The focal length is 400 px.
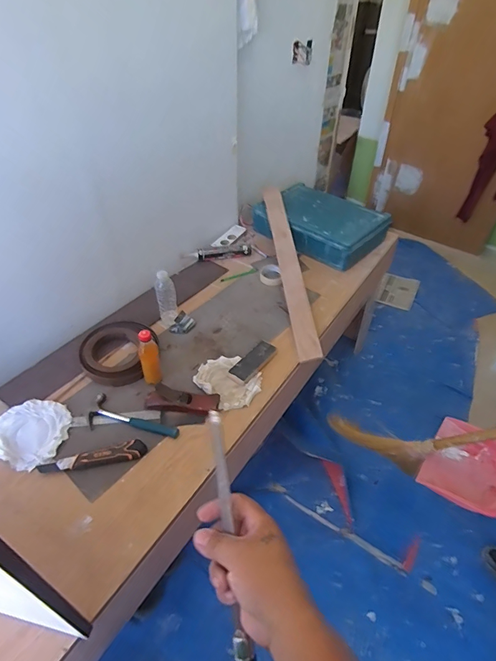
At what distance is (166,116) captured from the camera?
133.7cm

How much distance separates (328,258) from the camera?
1500 millimetres

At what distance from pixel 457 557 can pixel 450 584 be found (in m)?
0.09

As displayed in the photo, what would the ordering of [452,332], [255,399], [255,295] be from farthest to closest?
[452,332] > [255,295] > [255,399]

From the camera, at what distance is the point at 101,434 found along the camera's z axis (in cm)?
97.7

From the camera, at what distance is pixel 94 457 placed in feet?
2.97

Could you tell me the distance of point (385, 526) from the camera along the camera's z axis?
4.585 ft

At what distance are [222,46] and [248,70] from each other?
8.10 inches

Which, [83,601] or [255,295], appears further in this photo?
[255,295]

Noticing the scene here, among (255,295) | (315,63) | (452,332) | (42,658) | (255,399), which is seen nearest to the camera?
(42,658)

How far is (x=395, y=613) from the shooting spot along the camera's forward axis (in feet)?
4.00

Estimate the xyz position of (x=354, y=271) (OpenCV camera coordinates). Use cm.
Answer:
(40.4, -22.2, 149.6)

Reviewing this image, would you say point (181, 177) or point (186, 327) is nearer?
point (186, 327)

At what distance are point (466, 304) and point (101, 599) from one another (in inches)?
91.03

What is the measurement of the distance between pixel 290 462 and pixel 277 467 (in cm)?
5.6

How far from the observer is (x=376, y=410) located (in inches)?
66.99

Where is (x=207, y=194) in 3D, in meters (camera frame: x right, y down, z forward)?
(-0.154, -0.522, 1.518)

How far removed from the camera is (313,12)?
1.53 metres

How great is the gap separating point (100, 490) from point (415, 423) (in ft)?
4.15

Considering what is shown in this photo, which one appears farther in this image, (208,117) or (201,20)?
(208,117)

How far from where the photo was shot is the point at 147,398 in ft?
3.44

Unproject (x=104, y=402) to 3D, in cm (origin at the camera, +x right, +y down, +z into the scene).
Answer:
(-37.8, 18.9, 104.1)

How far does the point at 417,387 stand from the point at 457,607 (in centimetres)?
86.1
